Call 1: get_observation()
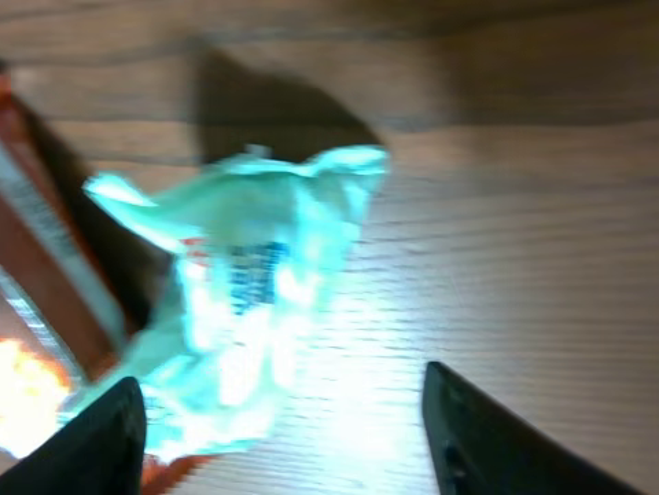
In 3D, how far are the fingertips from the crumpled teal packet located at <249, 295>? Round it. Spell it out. four centimetres
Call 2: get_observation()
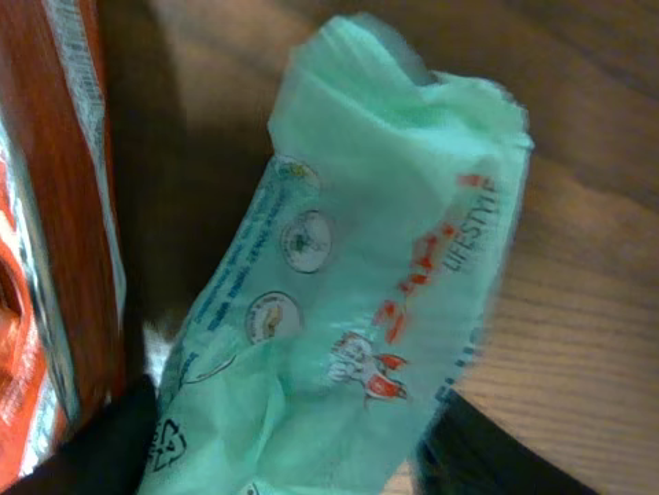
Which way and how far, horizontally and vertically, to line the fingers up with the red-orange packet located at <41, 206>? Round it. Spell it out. left: three centimetres / up: five centimetres
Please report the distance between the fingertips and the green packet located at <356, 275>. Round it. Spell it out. four centimetres
